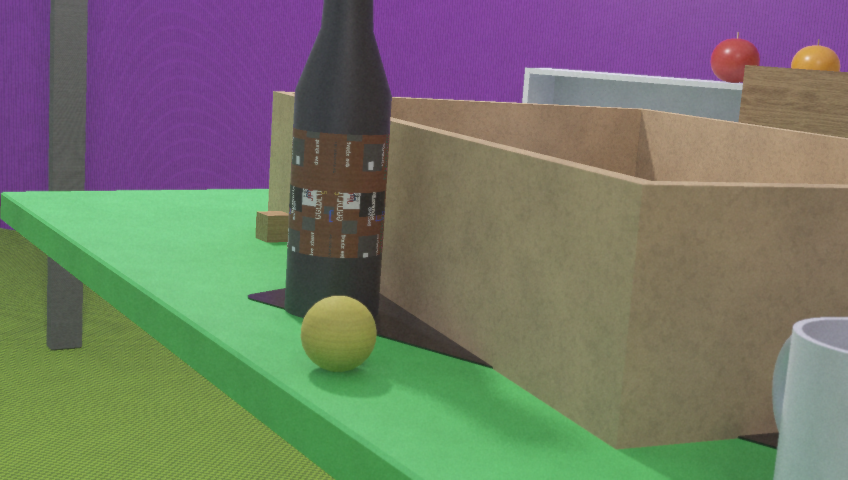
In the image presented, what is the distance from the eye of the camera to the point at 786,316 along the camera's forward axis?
0.534 m

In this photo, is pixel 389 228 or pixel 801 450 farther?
pixel 389 228

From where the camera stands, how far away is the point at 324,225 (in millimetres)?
686

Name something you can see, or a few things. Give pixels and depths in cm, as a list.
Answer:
- mug (812, 401): 40.5 cm
- block (272, 226): 94.7 cm

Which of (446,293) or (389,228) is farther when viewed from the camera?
(389,228)

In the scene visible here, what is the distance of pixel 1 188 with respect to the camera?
168.34 inches

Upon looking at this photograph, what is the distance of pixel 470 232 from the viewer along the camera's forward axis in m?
0.649

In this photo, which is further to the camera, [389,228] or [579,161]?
[579,161]

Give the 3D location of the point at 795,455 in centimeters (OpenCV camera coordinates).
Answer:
(13.5, 7.8, 41.3)

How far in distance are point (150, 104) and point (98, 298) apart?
901mm

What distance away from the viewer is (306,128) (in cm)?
68.3

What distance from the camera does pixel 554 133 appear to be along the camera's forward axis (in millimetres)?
1137

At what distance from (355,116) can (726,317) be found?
26.1 cm

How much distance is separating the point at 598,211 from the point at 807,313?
0.114 meters

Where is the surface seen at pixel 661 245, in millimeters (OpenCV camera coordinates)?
(104, 2, 499)

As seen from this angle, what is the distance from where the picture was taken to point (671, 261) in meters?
0.503

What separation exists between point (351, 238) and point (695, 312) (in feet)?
0.804

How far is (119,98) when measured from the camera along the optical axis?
400.6 cm
